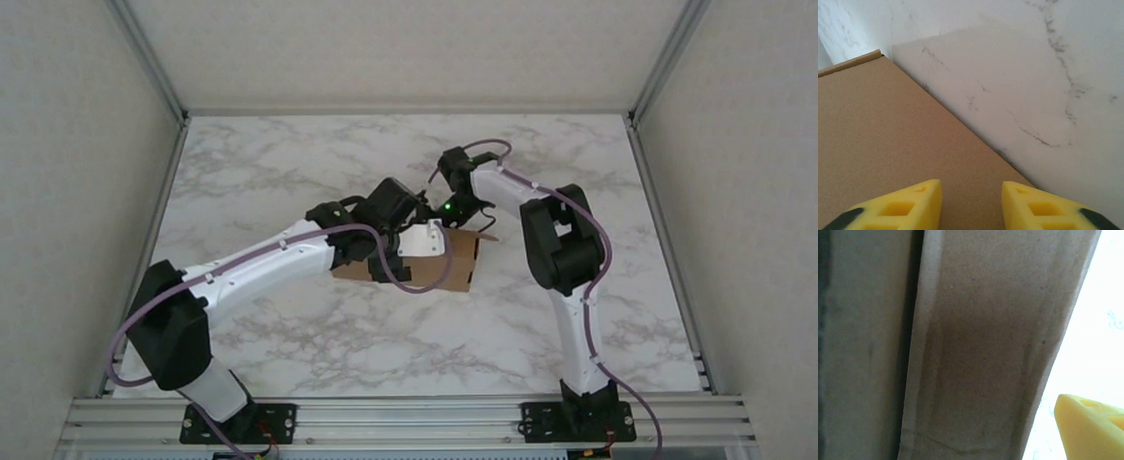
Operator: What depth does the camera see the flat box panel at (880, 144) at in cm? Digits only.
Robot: 11.8
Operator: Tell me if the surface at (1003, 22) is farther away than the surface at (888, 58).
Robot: no
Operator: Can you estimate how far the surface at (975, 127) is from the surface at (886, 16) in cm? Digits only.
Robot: 11.7
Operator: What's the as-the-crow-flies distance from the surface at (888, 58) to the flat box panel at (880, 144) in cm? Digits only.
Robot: 10.0
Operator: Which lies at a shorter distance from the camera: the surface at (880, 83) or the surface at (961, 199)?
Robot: surface at (961, 199)
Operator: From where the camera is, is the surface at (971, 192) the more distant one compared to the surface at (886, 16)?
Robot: no
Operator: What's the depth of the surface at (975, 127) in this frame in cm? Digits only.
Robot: 13.4
